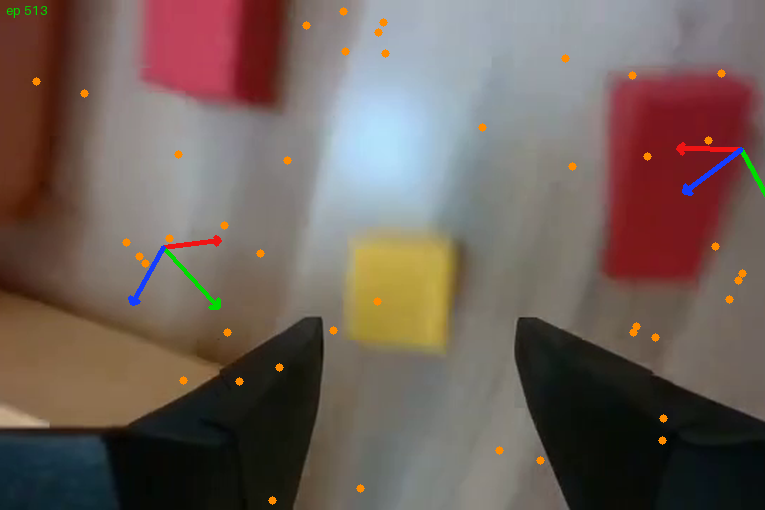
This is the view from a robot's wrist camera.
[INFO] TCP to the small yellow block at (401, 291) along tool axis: 0.021 m
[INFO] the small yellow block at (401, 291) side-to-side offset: left by 0.005 m
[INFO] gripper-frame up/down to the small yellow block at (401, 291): up by 0.003 m
